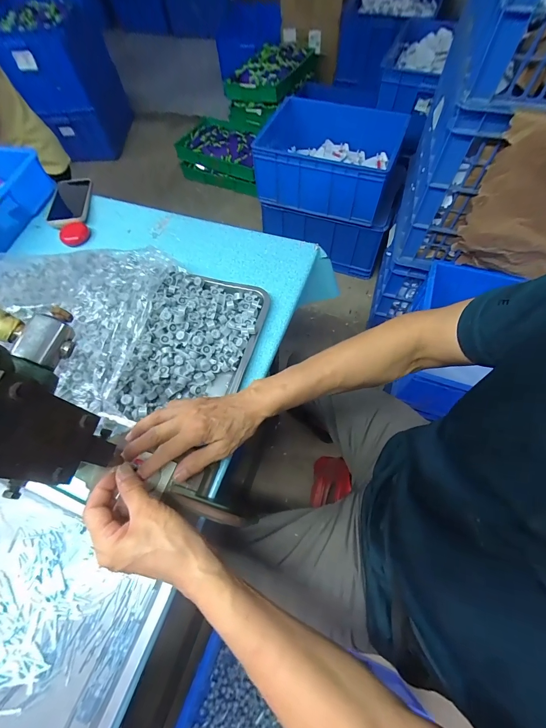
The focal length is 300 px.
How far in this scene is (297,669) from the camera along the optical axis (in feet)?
0.83

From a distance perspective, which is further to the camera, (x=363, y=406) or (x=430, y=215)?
(x=430, y=215)

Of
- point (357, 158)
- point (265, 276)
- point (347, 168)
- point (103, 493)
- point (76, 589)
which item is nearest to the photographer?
point (103, 493)

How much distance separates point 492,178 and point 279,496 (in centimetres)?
106.9

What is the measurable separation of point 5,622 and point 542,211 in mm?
1202

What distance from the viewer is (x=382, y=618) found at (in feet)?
1.30

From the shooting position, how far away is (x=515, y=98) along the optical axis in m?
0.61

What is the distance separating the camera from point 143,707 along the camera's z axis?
0.82 m

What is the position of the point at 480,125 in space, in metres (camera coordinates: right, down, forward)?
(0.441, -0.505, 0.644)

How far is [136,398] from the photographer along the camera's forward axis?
431 millimetres

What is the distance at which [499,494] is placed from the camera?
0.23 meters

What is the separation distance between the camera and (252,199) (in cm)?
177.3

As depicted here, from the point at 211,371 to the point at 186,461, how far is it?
0.15m

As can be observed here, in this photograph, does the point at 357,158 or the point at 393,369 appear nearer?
the point at 393,369

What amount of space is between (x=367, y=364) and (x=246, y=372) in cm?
18.7

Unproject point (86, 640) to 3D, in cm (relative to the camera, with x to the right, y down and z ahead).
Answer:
(-20.9, 31.0, 34.0)

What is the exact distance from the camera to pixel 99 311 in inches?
19.53

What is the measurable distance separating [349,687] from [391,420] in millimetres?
400

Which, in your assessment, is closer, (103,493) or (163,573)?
(163,573)

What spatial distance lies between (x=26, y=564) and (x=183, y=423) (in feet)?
0.88

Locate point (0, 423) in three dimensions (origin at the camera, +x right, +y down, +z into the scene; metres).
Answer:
(-0.155, 0.034, 0.173)

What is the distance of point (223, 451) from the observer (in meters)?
0.36

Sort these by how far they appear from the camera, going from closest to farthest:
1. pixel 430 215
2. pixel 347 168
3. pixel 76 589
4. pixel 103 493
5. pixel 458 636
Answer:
1. pixel 458 636
2. pixel 103 493
3. pixel 76 589
4. pixel 430 215
5. pixel 347 168
